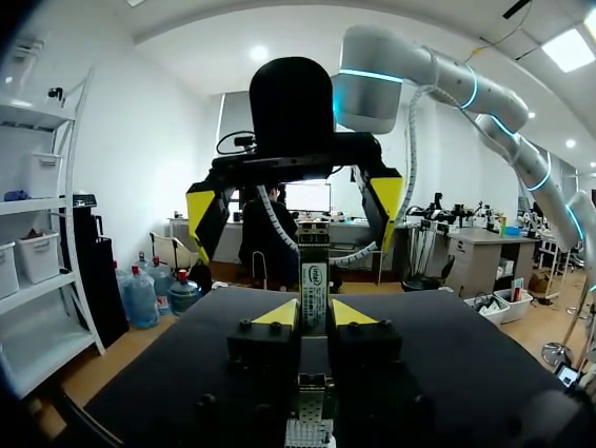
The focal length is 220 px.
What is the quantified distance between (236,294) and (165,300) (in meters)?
1.440

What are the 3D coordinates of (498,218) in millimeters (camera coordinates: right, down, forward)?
(2548, -45, 1965)

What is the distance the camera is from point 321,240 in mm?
104

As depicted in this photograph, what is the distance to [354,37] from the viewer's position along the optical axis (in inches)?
8.52

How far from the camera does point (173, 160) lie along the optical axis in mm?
2419

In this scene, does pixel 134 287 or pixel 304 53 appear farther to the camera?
pixel 304 53

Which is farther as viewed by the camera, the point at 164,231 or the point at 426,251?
the point at 164,231

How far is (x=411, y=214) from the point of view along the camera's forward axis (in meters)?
2.235

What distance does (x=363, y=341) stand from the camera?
6.8cm

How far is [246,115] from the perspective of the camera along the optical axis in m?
2.904

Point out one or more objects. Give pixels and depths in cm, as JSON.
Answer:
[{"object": "optical module", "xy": [314, 281], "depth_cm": 10.4}]

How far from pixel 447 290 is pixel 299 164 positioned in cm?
61.7

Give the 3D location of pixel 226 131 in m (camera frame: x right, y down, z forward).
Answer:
(-1.073, -1.359, 2.967)

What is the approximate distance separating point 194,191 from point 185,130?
3.146 metres

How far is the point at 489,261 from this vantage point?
136.5 cm

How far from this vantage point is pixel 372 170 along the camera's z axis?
0.127m

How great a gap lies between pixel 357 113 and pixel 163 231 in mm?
2704

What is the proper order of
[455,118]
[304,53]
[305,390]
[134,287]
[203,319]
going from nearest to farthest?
[305,390] → [203,319] → [134,287] → [304,53] → [455,118]
